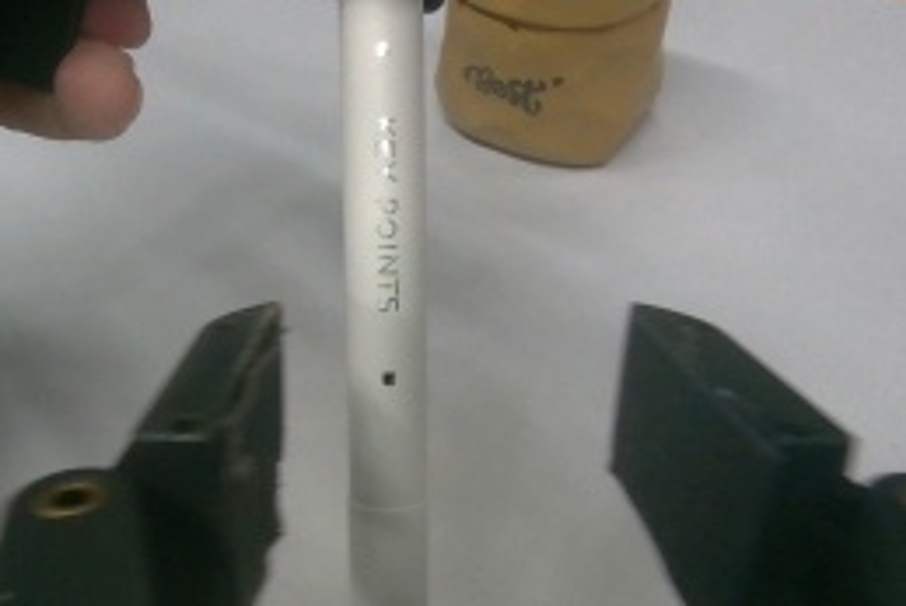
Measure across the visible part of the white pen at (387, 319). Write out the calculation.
Physical size ≈ 1.2 cm
Edges: (349, 320), (426, 319)
Size in the image = √((426 - 349)² + (320 - 319)²) = 77 px
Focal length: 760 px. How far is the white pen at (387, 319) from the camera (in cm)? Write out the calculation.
Depth = focal length × physical size / size in the image = 760 × 1.2 / 77 = 11.8 cm
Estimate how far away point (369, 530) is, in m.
0.12
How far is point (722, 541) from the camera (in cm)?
7.5
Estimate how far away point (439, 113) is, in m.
0.32
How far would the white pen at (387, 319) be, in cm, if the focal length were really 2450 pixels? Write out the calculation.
Depth = focal length × physical size / size in the image = 2450 × 1.2 / 77 = 38.2 cm
